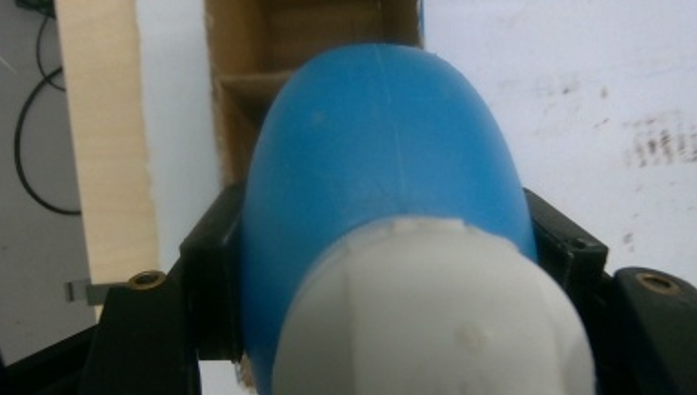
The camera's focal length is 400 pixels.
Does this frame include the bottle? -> Yes
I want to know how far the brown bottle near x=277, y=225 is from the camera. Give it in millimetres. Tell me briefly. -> I can't answer that: there isn't a brown bottle in the photo.
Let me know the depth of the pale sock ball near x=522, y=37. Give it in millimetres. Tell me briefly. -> The camera can't see the pale sock ball from here.
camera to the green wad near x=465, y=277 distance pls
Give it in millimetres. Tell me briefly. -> I don't see any green wad in this image.
